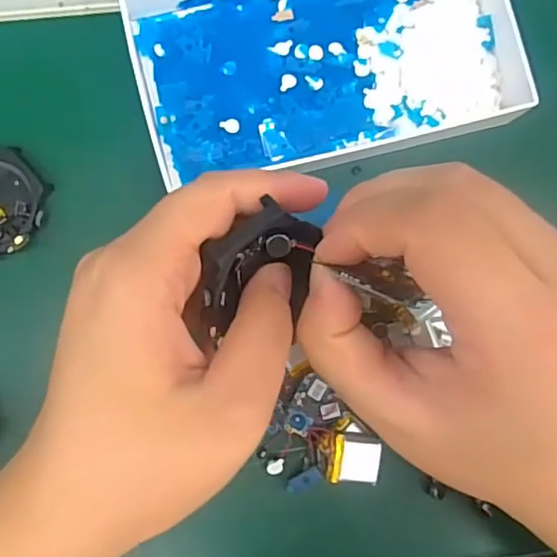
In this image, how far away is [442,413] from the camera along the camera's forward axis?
0.165 metres

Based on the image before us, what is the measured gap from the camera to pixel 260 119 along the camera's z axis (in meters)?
0.279

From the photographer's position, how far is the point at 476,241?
0.484ft

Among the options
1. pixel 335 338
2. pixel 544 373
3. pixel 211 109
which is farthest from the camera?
pixel 211 109

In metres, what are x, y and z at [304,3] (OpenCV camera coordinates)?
(0.013, -0.136, 0.288)

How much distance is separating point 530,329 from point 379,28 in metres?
0.200

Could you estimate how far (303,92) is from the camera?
284 millimetres

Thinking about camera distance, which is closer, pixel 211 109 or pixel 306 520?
pixel 211 109

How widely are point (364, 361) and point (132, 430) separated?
6.9cm

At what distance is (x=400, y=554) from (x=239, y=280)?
0.746ft

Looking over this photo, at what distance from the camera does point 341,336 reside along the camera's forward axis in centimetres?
17.7

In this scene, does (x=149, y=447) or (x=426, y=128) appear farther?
(x=426, y=128)

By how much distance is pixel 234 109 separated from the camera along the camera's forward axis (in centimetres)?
27.9

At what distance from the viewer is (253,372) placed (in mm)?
170

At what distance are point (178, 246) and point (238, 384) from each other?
4.3 cm

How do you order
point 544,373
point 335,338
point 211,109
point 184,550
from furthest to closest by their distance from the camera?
point 184,550 > point 211,109 > point 335,338 > point 544,373

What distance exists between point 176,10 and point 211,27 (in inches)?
0.75

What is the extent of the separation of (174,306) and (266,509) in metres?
0.224

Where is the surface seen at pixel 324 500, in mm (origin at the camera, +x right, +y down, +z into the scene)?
(26, 128, 347)

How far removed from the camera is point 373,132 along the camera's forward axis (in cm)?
28.8

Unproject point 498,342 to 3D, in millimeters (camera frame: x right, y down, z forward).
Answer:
(52, 15, 145)

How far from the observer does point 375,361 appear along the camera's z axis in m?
0.176

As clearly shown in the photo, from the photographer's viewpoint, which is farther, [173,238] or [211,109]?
[211,109]
